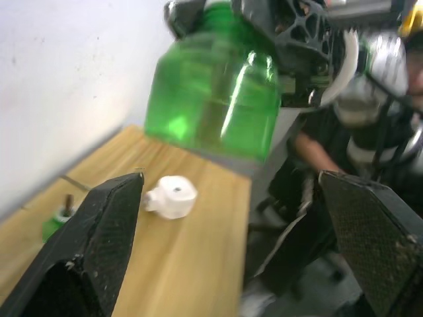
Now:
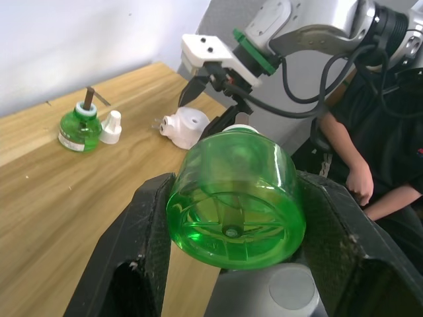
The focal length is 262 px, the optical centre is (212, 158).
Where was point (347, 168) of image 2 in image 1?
hidden
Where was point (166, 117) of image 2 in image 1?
[149, 193]
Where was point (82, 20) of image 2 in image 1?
[47, 119]
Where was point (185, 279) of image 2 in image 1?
out of view
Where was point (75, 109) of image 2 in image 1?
[55, 218]
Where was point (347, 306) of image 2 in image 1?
on the gripper
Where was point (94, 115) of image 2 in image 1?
hidden
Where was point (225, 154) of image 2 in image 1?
moved
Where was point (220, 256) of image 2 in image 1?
moved
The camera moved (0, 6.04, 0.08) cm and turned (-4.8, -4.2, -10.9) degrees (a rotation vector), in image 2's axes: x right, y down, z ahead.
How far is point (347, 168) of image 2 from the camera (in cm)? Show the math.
In image 1: hidden, so can't triangulate
Depth ≈ 90.9 cm
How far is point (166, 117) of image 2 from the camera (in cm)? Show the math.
In image 1: (149, 193)
Lens distortion: small
With the camera's turn undone = (149, 193) rotated by (4.8, 4.2, 10.9) degrees = (166, 160)
Parallax in y = 160 - 117 = 43 px
Pixels from centre = 160 - 158 = 2 px
Depth = (focal length · move down - pixels from centre · move ahead) / parallax = (262 · 6.04 - 2 · 0.08) / 43 = (1582.48 - 0.16) / 43 = 1582.32 / 43 = 36.8 cm
